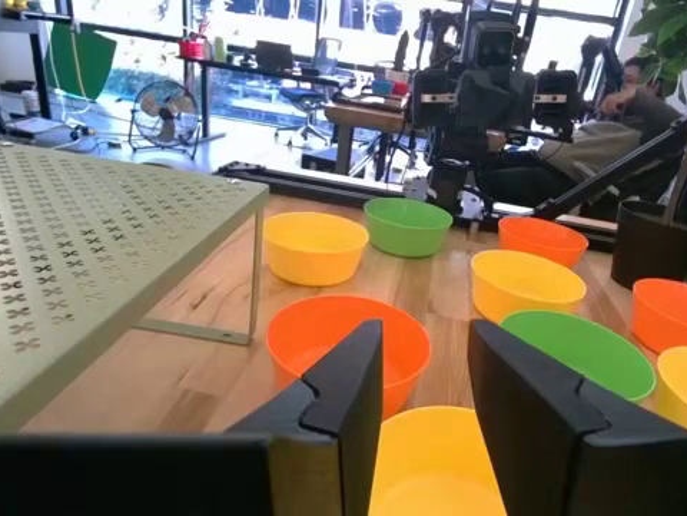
**How far from the camera would you say the spot at [295, 42] is?
[A] 893.2 cm
[B] 1858.8 cm
[C] 206.3 cm
[D] 429.2 cm**
D

**does the spot at [335, 254] sit further than 20 cm away from the lens
[A] No
[B] Yes**
B

**Distance of the spot at [561, 182] relative to the spot at [295, 42]?
[A] 294.0 cm
[B] 196.8 cm**
A

**Looking at this photo, what's the depth of the spot at [299, 369]?
[A] 37.0 cm
[B] 80.9 cm
[C] 16.9 cm
[D] 177.1 cm**
A

